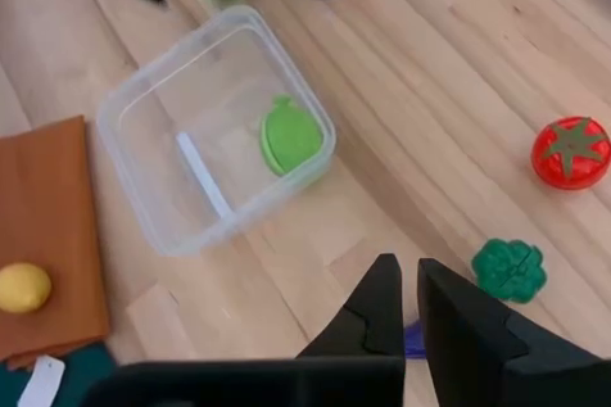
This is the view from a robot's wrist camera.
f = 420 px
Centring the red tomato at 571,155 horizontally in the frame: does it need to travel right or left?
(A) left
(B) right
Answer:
(A)
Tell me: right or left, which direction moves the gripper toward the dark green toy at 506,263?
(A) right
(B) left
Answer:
(A)
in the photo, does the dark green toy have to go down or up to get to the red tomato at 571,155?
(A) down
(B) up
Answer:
(B)
